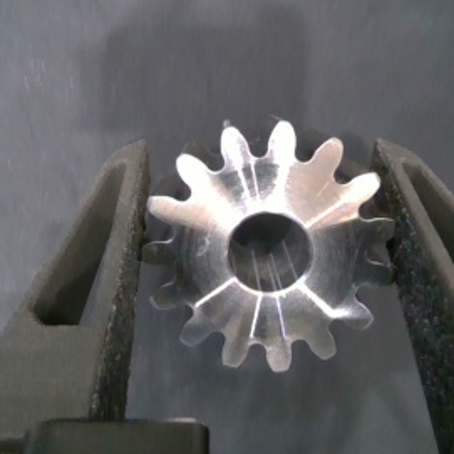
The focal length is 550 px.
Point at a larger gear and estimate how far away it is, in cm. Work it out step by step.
Pixel: (273, 242)
Edges: (258, 344), (281, 122)
Size in the image = √((281 − 258)² + (344 − 122)²) = 223 px
Physical size ≈ 4.4 cm
Distance from the camera = focal length × physical size ÷ size in the image = 550 × 4.4 ÷ 223 = 10.9 cm
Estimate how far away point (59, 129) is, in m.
0.150
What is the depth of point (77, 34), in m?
0.144
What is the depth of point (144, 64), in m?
0.147
